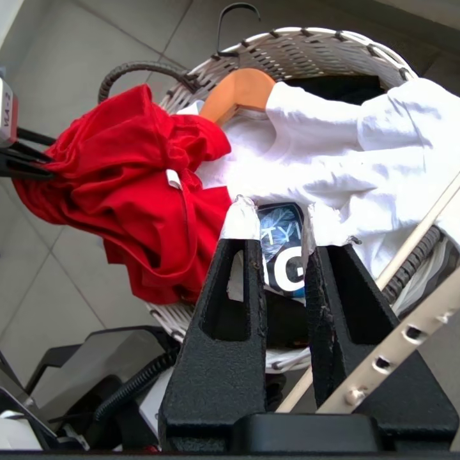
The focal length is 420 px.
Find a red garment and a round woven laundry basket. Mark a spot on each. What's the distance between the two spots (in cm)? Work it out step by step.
Red garment: at (108, 195), depth: about 38.6 cm
Round woven laundry basket: at (293, 52), depth: about 43.9 cm
Gap across the image: about 23.8 cm
Depth gap = 43.9 - 38.6 = 5.3 cm
Straight-line distance = sqrt(gap across the image^2 + depth gap^2) = sqrt(23.8^2 + 5.3^2) = 24.4 cm
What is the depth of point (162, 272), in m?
0.384
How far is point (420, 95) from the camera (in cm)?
31.4
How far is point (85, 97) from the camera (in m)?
1.151
